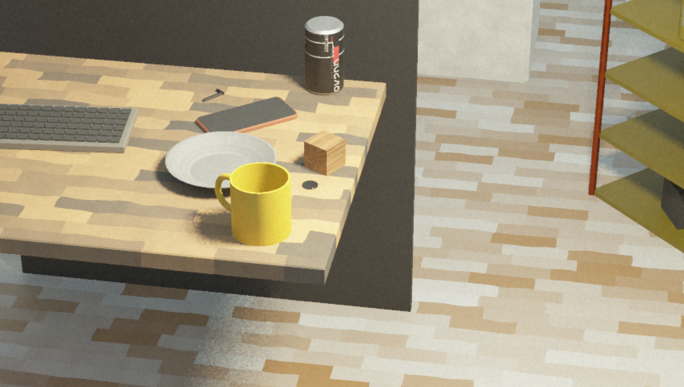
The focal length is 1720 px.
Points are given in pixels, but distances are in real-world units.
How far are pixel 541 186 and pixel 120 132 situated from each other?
4.982 ft

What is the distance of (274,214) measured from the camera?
2532mm

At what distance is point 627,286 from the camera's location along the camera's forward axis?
3725mm

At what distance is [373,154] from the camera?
3460 mm

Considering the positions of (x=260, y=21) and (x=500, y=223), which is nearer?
(x=260, y=21)

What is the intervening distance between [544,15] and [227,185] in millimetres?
2353

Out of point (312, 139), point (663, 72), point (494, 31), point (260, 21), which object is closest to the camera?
point (312, 139)

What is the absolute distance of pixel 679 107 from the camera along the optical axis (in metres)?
3.73

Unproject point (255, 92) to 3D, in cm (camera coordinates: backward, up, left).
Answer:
(-296.5, 17.4, 14.9)

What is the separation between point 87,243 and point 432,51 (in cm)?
210.0

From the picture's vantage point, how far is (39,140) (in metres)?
2.80

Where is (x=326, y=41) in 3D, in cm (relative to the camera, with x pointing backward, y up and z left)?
(-289.7, 25.6, 2.6)

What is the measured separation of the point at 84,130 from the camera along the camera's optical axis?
110.98 inches

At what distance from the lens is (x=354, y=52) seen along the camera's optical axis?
131.79 inches

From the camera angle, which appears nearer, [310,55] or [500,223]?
[310,55]

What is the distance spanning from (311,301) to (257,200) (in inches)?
46.69

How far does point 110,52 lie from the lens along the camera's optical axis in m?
3.44

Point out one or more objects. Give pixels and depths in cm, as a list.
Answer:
- mug (258,203): 251.5 cm
- phone (248,116): 287.5 cm
